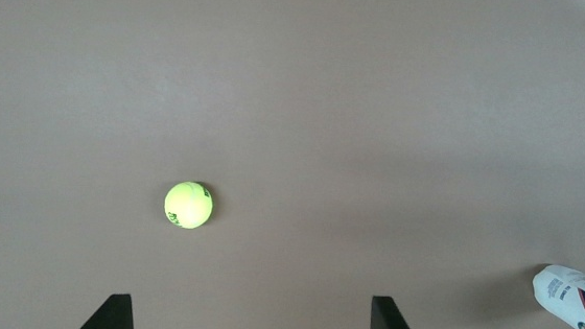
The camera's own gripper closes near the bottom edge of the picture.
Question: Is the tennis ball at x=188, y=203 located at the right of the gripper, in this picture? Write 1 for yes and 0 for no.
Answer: 0

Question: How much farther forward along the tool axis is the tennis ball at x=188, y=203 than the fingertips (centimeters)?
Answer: Approximately 41.2 centimeters.

